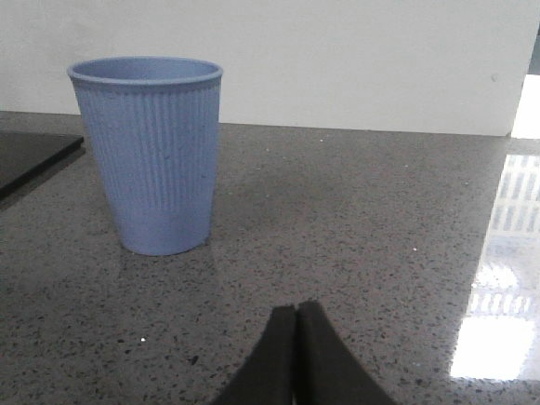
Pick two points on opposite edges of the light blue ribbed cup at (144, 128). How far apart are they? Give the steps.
Actual span: about 12.4 cm
Endpoints: (144, 57), (144, 254)
Apparent span = 254 - 57 = 197 px
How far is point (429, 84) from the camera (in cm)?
53.1
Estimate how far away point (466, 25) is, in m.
0.500
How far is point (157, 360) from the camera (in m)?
0.204
